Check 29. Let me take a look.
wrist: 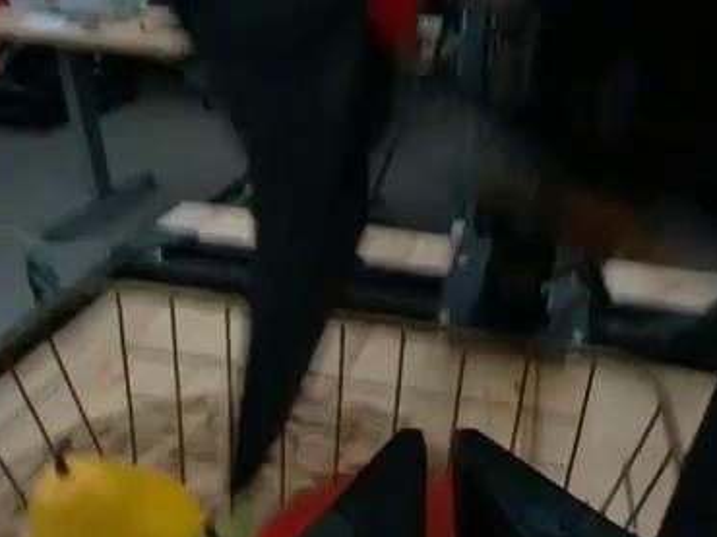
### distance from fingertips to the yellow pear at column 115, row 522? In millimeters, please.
approx. 200 mm

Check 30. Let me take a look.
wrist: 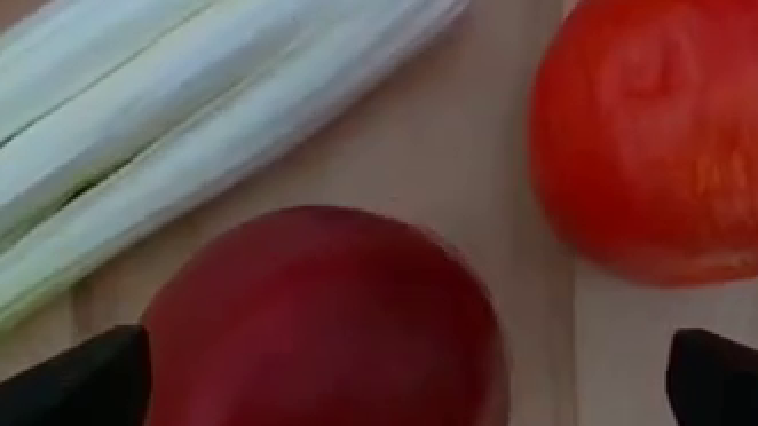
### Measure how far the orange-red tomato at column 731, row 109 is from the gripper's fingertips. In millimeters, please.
approx. 73 mm

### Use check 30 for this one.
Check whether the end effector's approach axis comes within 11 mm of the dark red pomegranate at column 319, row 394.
no

